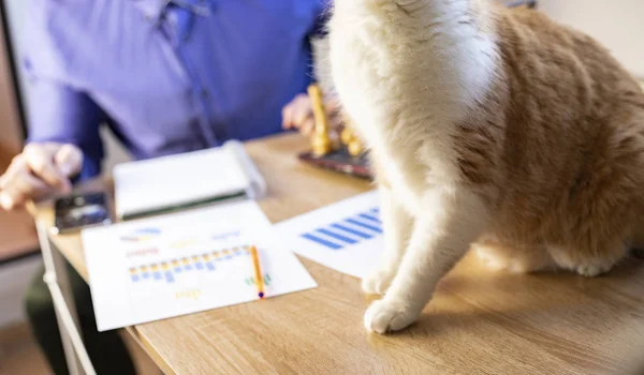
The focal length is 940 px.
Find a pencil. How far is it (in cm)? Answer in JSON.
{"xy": [258, 271], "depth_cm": 97.6}
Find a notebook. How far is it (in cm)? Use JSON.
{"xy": [186, 181], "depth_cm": 119.9}
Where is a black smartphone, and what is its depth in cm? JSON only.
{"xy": [81, 212], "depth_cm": 114.3}
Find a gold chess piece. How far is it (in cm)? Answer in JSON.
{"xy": [320, 123], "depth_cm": 128.5}
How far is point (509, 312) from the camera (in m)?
0.912
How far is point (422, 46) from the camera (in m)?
0.884
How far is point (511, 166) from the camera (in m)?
0.916
